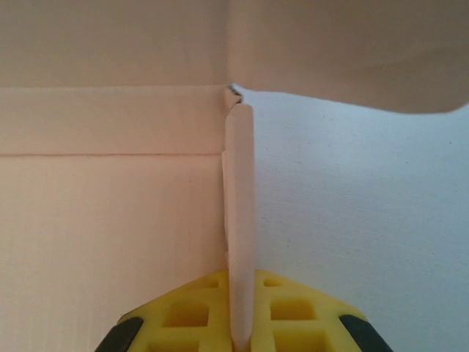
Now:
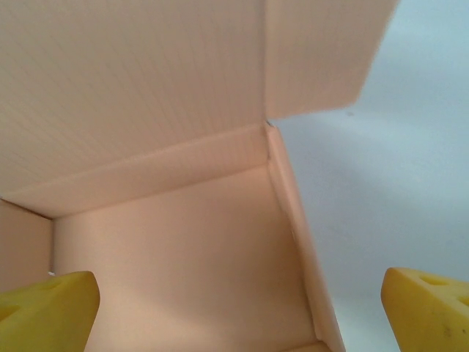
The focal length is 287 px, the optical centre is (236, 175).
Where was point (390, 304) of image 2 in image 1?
on the gripper
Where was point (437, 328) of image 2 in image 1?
on the gripper
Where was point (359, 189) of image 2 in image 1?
[266, 149]
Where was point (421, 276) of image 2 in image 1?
on the gripper
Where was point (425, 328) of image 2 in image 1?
on the gripper
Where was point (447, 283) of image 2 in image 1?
on the gripper
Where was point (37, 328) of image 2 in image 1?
on the gripper
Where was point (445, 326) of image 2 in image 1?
on the gripper
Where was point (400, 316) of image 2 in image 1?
on the gripper
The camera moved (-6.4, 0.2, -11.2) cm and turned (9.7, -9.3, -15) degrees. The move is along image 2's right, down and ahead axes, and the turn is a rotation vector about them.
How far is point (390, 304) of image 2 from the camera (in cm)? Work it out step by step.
Match in image 1: it moves with the camera, so can't triangulate
Estimated depth ≈ 9.0 cm
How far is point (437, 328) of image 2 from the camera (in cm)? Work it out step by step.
Match in image 1: it moves with the camera, so can't triangulate
Estimated depth ≈ 7.0 cm
